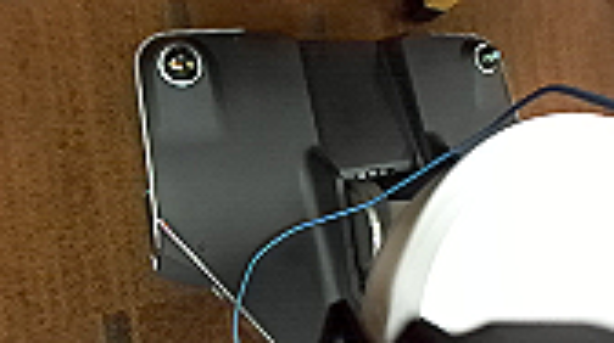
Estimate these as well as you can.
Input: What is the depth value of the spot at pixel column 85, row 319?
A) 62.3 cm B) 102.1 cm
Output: A
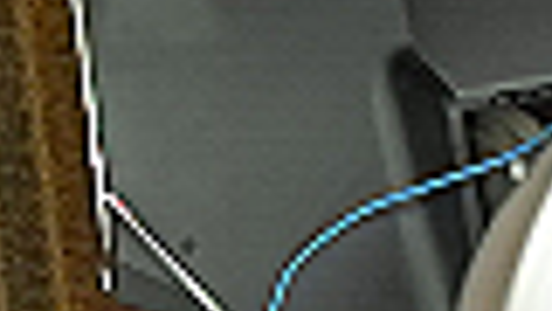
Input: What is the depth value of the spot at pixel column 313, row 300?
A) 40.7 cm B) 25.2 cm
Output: A
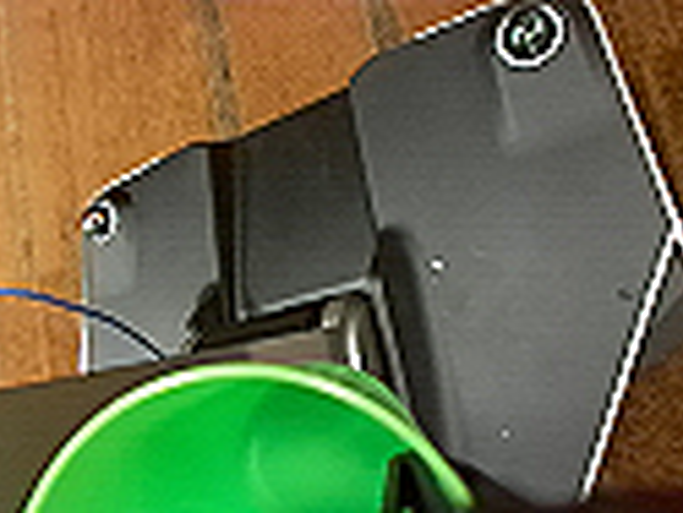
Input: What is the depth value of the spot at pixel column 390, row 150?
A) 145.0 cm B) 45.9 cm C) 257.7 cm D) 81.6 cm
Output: B
